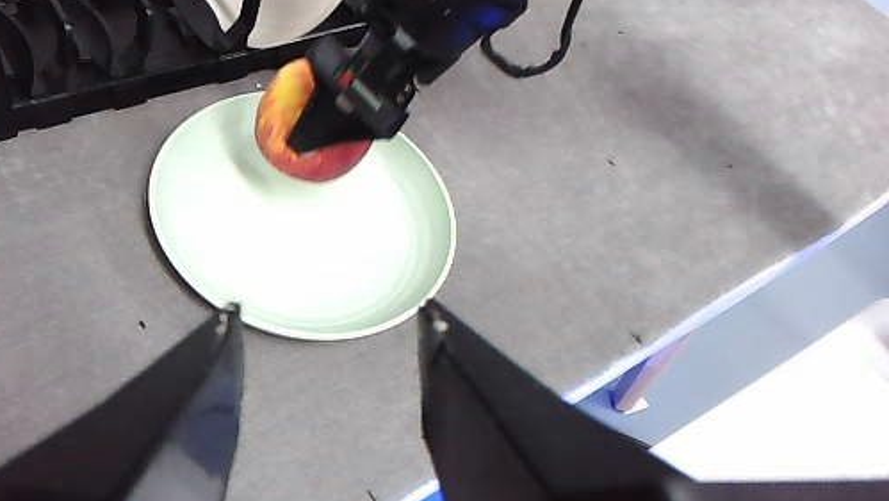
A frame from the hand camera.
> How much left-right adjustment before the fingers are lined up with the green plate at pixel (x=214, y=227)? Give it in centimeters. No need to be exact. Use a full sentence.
To line the gripper up with the green plate at pixel (x=214, y=227), it needs to move 8 cm to the left.
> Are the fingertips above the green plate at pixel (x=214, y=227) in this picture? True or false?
False.
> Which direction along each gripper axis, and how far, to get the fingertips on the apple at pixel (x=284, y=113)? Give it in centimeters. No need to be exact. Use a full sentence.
The hand-frame displacement from the fingertips to the apple at pixel (x=284, y=113) is 3 cm to the left, 7 cm down and 34 cm forward.
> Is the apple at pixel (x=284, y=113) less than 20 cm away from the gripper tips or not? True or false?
false
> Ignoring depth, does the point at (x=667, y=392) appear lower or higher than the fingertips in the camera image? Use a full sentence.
In the camera image, the point at (x=667, y=392) appears lower than the fingertips.
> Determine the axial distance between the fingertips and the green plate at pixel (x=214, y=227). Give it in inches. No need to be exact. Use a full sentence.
Looking down the gripper's axis, the fingertips are behind the green plate at pixel (x=214, y=227) by 14 in.
